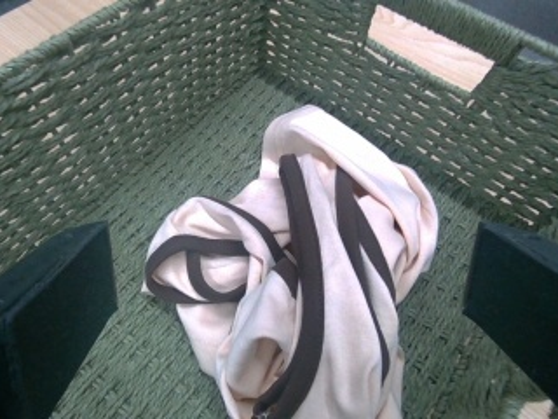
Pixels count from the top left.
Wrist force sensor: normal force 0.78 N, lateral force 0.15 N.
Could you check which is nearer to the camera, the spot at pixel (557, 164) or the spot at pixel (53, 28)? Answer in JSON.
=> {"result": "spot at pixel (557, 164)"}
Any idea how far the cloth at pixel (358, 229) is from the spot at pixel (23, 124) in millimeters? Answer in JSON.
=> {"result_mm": 176}
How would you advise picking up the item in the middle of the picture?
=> Gently pinch a raised fold.
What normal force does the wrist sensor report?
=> The wrist sensor reports a normal force of 0.78 N.
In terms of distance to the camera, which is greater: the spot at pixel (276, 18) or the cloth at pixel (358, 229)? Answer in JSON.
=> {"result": "spot at pixel (276, 18)"}
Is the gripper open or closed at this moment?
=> The gripper is open.
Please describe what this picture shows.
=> The picture shows a crumpled cream-coloured piece of fabric with dark trim lying in a green woven basket, with dark gripper jaws at the left and right edges.
